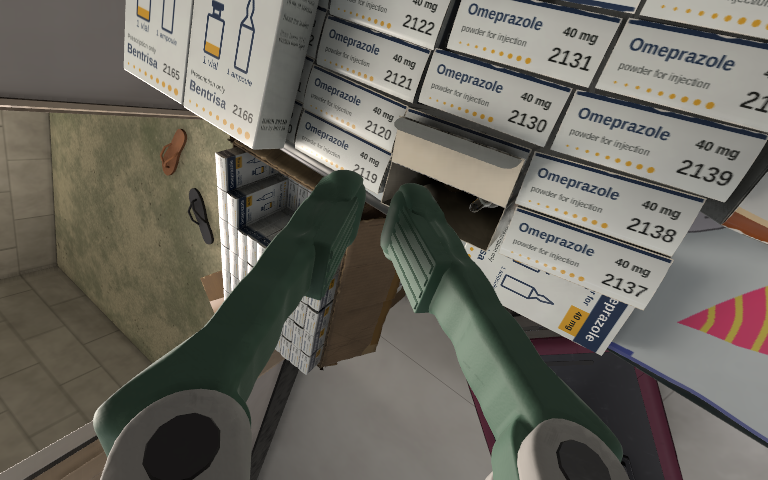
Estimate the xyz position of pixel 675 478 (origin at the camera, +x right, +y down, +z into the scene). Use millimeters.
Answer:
(573, 469, 705)

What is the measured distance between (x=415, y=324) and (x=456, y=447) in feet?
1.513

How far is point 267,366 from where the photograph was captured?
4.242 feet

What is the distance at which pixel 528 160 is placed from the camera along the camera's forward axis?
164 millimetres

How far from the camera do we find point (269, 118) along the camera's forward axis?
0.664 feet

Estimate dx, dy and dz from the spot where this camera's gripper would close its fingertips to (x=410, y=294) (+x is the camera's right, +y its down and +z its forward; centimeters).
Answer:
(1.2, 2.8, -2.1)

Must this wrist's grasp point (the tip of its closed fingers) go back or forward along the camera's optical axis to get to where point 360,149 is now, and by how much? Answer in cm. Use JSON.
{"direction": "forward", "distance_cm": 6.4}

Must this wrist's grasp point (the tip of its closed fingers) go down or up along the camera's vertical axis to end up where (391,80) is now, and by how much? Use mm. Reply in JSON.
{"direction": "up", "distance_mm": 69}

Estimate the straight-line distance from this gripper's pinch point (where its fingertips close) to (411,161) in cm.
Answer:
6.0

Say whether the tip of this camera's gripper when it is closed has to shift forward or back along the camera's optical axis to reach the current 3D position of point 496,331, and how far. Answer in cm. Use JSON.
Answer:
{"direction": "back", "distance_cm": 4.9}

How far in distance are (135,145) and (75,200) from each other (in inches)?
32.81

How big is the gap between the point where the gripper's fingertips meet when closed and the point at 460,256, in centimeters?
4.1

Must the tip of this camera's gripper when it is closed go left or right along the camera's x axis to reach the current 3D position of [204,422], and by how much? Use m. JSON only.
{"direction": "left", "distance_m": 0.022}

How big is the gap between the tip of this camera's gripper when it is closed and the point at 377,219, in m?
0.421

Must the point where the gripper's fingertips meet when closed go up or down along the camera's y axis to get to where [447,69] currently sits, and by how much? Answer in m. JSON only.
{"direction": "up", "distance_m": 0.068}

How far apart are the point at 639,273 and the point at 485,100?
0.099m

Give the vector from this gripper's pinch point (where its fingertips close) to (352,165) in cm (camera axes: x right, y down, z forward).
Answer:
(-1.4, -3.1, 6.9)

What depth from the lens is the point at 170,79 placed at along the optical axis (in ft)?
0.736

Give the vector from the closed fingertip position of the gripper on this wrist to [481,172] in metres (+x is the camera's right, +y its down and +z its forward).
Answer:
(0.049, -0.020, 0.032)

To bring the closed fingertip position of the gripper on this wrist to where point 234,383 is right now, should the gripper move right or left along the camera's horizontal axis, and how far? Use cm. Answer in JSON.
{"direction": "left", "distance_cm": 2.2}
